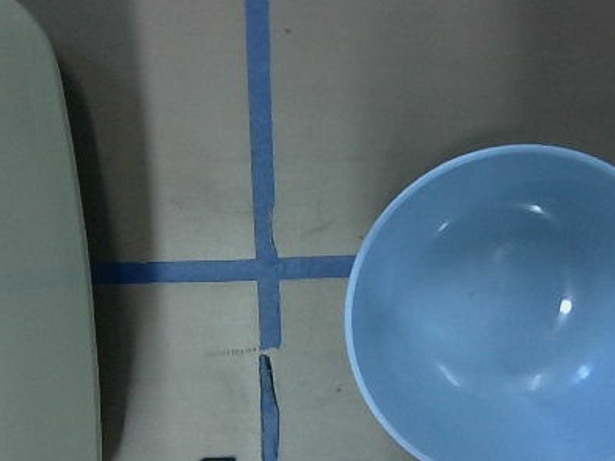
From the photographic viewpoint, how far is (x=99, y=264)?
1.154 ft

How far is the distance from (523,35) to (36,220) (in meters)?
0.217

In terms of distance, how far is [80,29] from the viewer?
1.106ft

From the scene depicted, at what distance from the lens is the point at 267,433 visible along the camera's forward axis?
353 mm

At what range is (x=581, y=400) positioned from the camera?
0.306m

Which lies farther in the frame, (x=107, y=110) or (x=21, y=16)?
(x=107, y=110)

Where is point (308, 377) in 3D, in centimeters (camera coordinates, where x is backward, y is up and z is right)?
(-34.7, -7.0, 0.1)

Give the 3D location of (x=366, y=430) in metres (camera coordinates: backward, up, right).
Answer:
(-0.348, -0.096, 0.028)

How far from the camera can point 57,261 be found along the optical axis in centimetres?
31.1

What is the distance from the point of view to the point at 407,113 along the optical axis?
1.063ft

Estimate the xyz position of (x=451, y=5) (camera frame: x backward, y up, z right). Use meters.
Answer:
(-0.315, 0.098, 0.063)

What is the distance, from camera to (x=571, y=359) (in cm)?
31.7

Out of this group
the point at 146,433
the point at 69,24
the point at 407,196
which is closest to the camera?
the point at 407,196

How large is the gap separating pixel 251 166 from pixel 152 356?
0.338 ft

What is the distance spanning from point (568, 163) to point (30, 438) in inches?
9.09

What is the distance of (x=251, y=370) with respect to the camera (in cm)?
35.0

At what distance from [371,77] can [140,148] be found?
110mm

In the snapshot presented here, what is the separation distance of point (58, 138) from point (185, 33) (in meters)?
0.071

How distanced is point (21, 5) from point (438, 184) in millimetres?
205

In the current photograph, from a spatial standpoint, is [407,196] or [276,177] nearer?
[407,196]

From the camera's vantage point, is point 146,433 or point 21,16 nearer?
point 21,16

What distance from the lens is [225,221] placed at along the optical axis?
341 millimetres

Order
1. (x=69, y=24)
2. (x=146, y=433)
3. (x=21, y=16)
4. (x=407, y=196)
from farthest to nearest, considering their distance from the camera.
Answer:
(x=146, y=433), (x=69, y=24), (x=21, y=16), (x=407, y=196)
